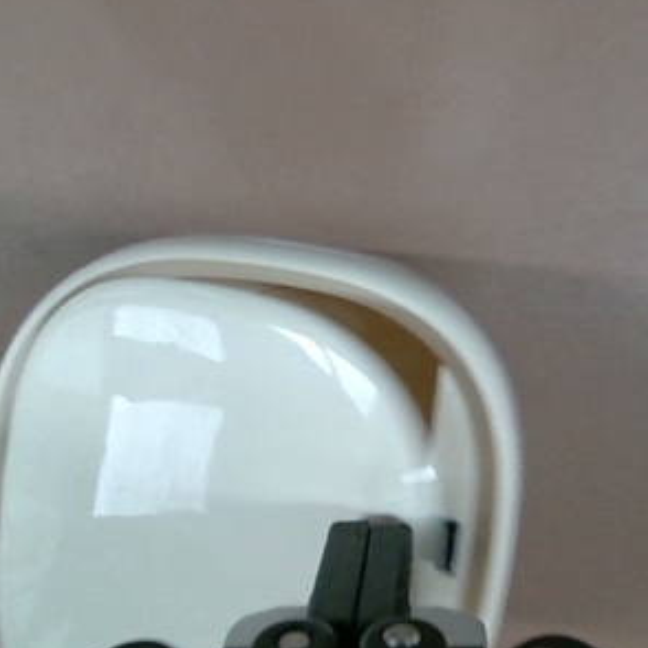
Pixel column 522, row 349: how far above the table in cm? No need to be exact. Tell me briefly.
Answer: Its height is 0 centimeters.
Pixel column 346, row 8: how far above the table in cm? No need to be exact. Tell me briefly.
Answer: Its height is 0 centimeters.
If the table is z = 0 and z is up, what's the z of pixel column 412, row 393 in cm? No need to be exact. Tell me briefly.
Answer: It's 14 centimeters up.
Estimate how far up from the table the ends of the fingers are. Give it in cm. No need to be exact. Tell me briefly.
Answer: The tips are 19 centimeters up.
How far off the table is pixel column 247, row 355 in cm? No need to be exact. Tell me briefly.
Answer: It's 14 centimeters up.
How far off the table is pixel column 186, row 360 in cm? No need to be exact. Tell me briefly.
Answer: Its height is 14 centimeters.
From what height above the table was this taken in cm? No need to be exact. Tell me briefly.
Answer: It's 34 centimeters up.
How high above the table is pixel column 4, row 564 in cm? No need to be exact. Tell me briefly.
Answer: It's 14 centimeters up.
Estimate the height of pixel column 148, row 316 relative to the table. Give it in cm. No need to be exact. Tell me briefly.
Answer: It's 14 centimeters up.
